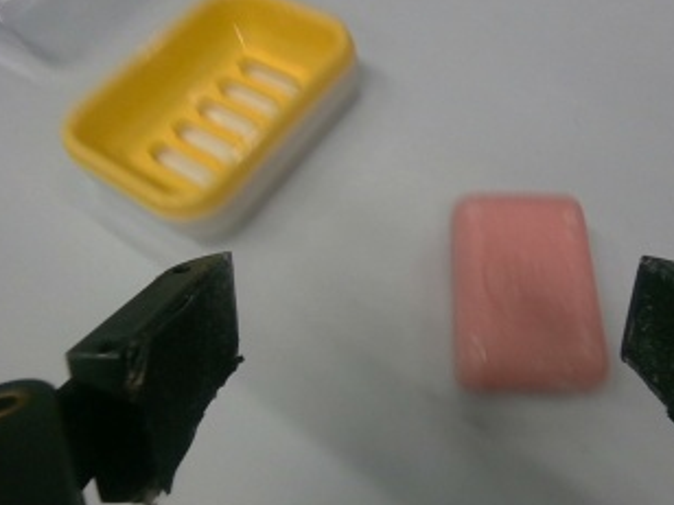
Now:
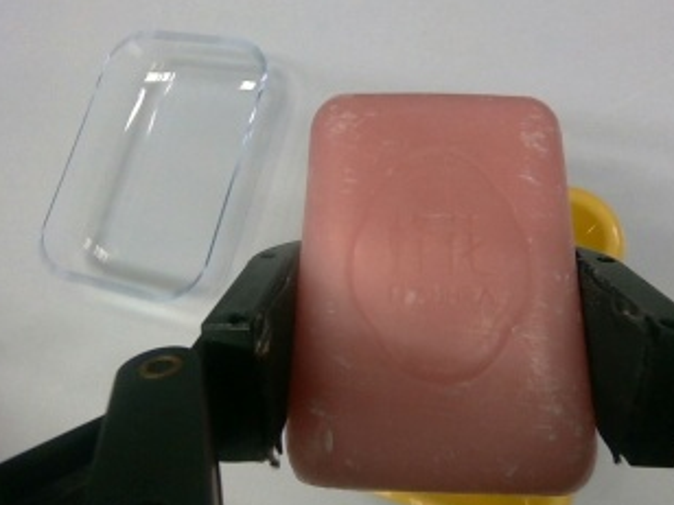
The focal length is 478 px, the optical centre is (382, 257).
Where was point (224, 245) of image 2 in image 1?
[90, 35]
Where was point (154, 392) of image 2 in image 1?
on the gripper
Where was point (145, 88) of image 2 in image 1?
out of view
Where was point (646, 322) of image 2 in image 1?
on the gripper
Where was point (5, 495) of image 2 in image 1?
on the gripper
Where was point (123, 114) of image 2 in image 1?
out of view
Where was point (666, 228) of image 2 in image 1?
[413, 95]
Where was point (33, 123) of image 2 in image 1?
out of view
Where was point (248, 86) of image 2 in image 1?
out of view
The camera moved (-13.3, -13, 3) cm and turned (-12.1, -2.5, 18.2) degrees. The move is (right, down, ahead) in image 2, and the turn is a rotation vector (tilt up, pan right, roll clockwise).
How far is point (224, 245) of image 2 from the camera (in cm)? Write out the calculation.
Match in image 1: (90, 35)
Lens distortion: small
Without the rotation = (90, 35) rotated by (12.1, 2.5, -18.2) degrees = (14, 22)
Shift in y = 22 - 245 = -223 px
Pixels from centre = 22 - 257 = -235 px
Depth = (focal length * move down - pixels from centre * move ahead) / shift = (478 * (-13) - (-235) * 3) / (-223) = (-6214 - (-705)) / (-223) = -5509 / (-223) = 24.7 cm
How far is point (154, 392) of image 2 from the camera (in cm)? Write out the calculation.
Match in image 1: it moves with the camera, so can't triangulate
Depth by eye: about 5.8 cm
